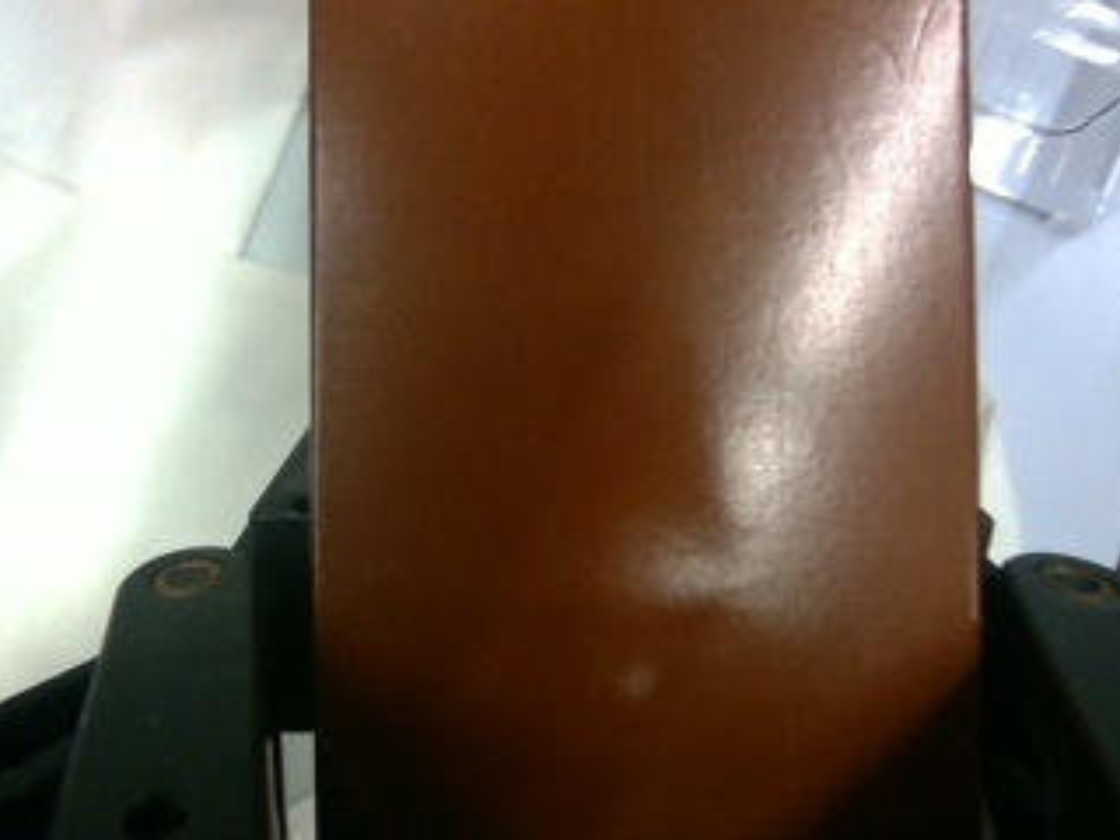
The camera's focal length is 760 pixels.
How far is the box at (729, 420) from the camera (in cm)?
6.8
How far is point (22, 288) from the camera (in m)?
0.222
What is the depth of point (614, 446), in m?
0.068
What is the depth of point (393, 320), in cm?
6.9
